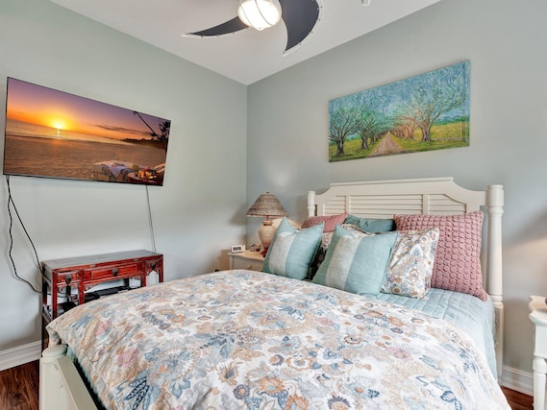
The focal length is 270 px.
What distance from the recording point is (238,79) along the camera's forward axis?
3.52m

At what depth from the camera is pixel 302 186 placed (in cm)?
304

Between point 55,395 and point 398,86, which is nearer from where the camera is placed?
point 55,395

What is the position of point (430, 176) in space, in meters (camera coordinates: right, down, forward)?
(1.25, -0.23, 2.12)

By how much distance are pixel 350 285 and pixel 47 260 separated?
7.69 feet

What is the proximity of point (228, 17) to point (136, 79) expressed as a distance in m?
1.10

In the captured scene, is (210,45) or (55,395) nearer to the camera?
(55,395)

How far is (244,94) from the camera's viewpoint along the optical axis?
3688 mm

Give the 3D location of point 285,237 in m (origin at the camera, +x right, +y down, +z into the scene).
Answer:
(0.09, 0.23, 1.93)

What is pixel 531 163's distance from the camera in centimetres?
170

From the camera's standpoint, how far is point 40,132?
7.00ft

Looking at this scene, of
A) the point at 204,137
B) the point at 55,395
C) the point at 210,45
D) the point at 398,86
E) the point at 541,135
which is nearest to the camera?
the point at 55,395

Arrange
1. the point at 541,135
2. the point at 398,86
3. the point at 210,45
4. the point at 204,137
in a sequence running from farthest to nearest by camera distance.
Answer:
the point at 204,137, the point at 210,45, the point at 398,86, the point at 541,135

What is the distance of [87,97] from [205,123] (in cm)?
116

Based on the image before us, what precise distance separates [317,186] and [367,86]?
3.49ft

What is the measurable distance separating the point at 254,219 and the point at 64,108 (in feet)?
7.23

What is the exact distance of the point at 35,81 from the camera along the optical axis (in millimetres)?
2188

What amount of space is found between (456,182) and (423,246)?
771 millimetres

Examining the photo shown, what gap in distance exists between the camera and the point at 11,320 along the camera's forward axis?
2.12m

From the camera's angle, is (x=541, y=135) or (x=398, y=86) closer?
(x=541, y=135)

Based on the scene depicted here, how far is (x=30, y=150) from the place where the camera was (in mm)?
2103

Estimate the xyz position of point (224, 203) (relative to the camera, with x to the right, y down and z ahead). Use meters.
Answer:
(-0.61, -0.02, 3.48)

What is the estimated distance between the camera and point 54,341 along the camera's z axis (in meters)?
1.30
